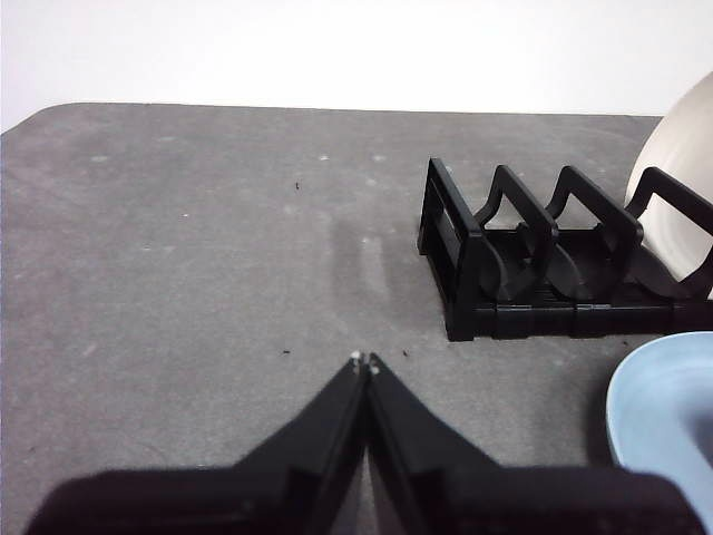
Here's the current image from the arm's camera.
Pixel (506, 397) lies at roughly 282 mm from the camera.
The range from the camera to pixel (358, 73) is 735 mm.
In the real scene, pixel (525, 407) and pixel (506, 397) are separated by 11 mm, point to point.
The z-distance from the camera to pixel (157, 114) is 677 mm.
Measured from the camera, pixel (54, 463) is 231 mm away.
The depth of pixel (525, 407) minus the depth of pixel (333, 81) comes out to -462 mm.
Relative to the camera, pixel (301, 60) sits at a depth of 719 mm.
